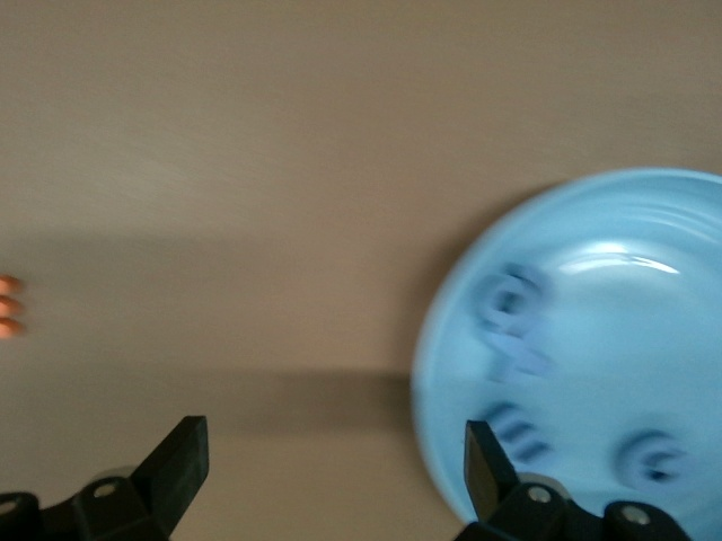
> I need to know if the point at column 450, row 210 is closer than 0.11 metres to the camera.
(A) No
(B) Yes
(A)
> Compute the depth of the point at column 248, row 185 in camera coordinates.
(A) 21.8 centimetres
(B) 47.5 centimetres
(A)
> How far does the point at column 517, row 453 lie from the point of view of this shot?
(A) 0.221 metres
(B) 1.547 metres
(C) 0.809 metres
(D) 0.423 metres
(A)
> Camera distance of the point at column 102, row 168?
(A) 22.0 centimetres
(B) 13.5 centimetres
(A)
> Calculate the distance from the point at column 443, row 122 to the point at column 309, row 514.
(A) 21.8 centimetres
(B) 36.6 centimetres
(A)
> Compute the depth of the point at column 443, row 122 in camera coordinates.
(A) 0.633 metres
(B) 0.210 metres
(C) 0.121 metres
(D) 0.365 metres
(B)
